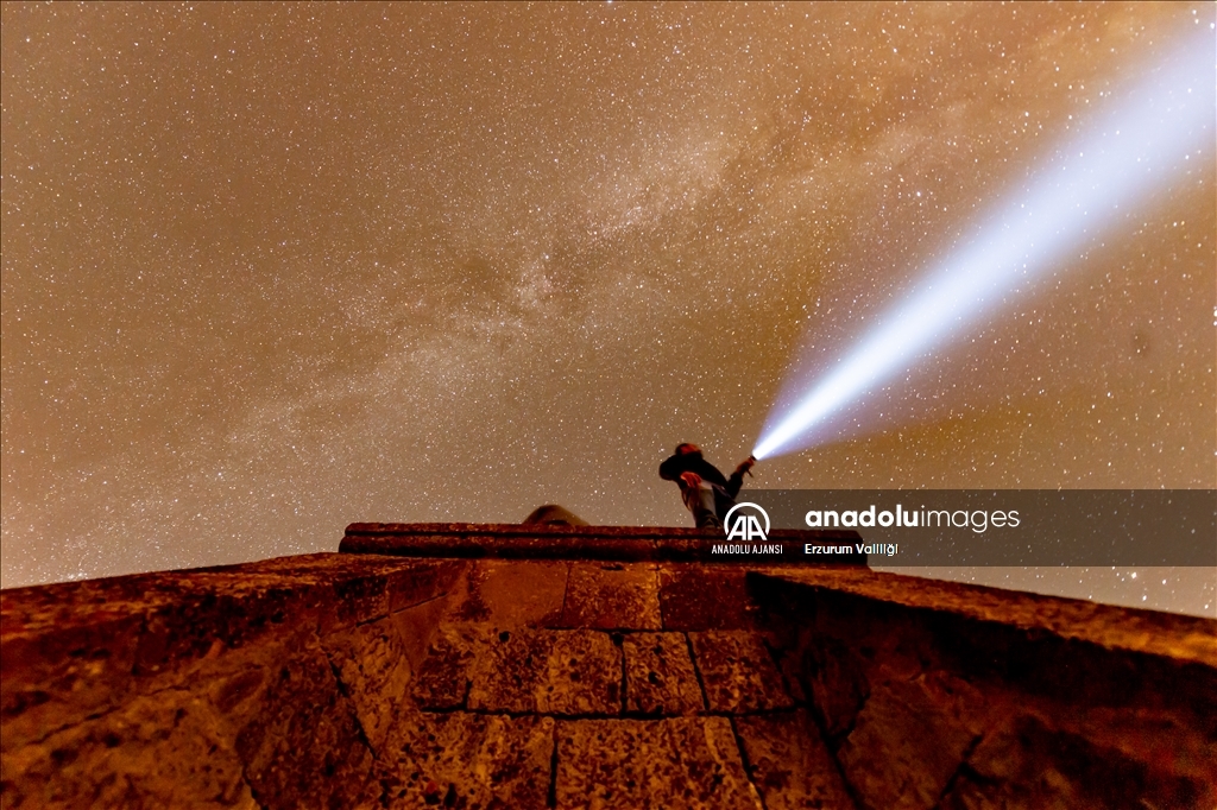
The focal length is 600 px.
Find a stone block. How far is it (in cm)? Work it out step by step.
Position in the image: (650, 764)
Edge pixels: (557, 759), (743, 769)
Apparent size = sqrt((743 - 557)^2 + (769 - 759)^2) = 186 px
Actual size: about 57.0 cm
Distance from the camera = focal length * actual size / apparent size = 600 * 57.0 / 186 = 183.9 cm
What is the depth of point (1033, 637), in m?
1.487
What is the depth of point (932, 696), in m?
1.648
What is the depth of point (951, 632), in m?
1.647
